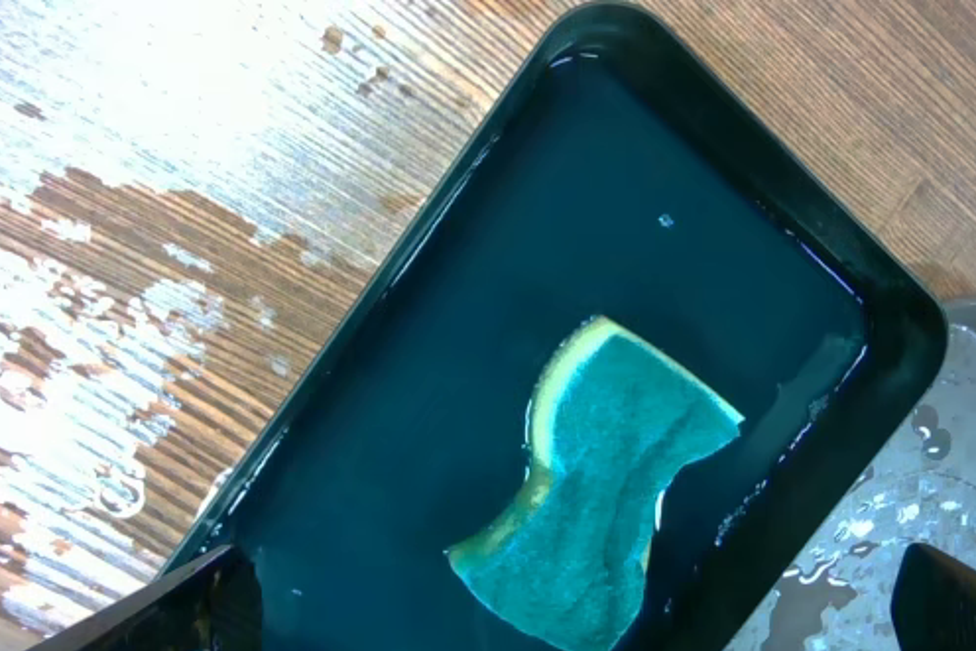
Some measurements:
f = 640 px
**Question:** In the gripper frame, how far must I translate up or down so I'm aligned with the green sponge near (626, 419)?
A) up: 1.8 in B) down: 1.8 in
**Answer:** B) down: 1.8 in

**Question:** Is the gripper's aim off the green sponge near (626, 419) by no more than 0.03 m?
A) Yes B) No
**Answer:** B) No

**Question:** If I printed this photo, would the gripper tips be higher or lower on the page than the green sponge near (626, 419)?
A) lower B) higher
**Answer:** A) lower

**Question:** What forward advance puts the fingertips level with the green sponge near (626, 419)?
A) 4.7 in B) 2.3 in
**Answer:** A) 4.7 in

